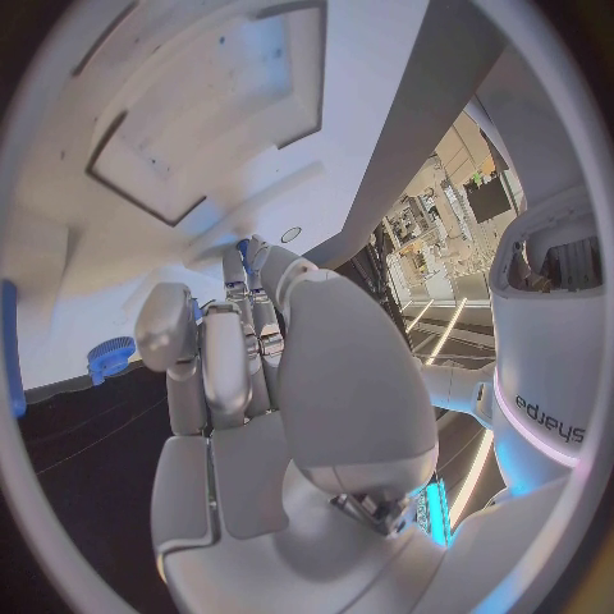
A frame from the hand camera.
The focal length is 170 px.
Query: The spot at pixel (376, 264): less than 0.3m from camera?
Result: no
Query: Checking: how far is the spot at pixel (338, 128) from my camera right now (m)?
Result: 0.078m
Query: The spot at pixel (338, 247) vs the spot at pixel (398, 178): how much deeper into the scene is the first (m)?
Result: 0.177m
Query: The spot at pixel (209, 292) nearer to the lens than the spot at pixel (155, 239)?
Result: no
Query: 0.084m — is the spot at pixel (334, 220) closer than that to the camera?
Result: no
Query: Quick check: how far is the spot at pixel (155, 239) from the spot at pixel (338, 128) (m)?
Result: 0.116m
